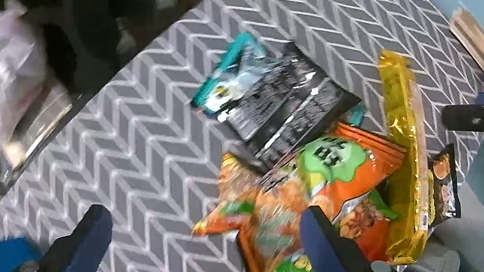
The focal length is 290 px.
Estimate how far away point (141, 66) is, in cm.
31.3
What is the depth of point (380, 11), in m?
0.298
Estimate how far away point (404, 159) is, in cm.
22.0
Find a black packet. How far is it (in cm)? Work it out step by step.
Position in the image: (294, 103)
Endpoints: (250, 152), (324, 71)
Size in pixels = √((324 − 250)² + (152 − 71)²) = 110 px
Physical size ≈ 9.7 cm
Depth = focal length × physical size / size in pixels = 290 × 9.7 / 110 = 25.6 cm
